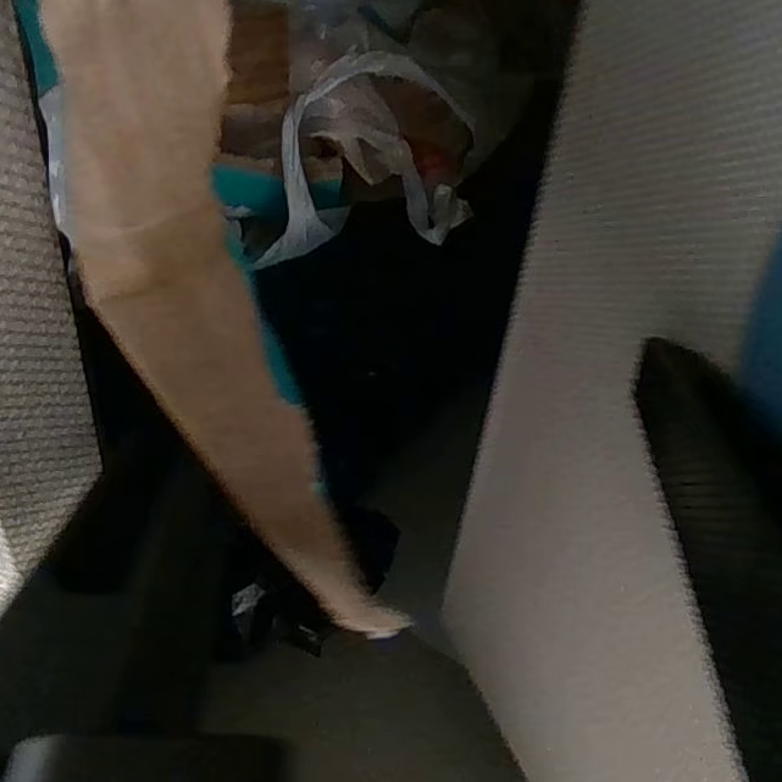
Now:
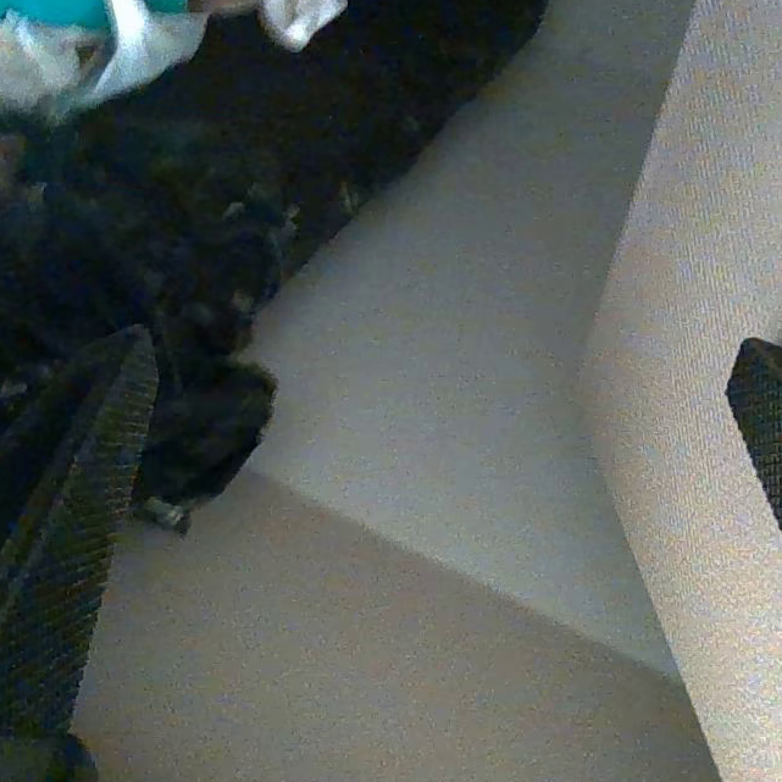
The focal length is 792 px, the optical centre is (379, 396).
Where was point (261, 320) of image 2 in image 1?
[375, 473]
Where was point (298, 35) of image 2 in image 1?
[433, 240]
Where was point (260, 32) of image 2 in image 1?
[396, 226]
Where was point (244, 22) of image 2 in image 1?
[383, 216]
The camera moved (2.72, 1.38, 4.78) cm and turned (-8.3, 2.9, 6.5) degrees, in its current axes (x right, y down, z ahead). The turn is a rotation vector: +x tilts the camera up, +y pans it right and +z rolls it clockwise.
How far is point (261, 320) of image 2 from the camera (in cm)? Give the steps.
In image 1: (375, 473)
Lens distortion: small
Corrected for the turn = (375, 473) rotated by (8.3, -2.9, -6.5) degrees = (337, 360)
Shift in x = 337 − 261 = 76 px
Pixels from centre = 337 − 379 = -42 px
Depth = (focal length × move right − pixels from centre × move ahead) / shift = (792 × 2.72 − (-42) × 4.78) / 76 = (2154.24 − (-200.76)) / 76 = 2355 / 76 = 31.0 cm
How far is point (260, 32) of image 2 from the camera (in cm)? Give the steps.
In image 1: (396, 226)
Lens distortion: small
Corrected for the turn = (396, 226) rotated by (8.3, -2.9, -6.5) degrees = (329, 103)
Shift in y = 103 − 32 = 71 px
Pixels from centre = 103 − 396 = -293 px
Depth = (focal length × move down − pixels from centre × move ahead) / shift = (792 × 1.38 − (-293) × 4.78) / 71 = (1092.96 − (-1400.54)) / 71 = 2493.5 / 71 = 35.1 cm
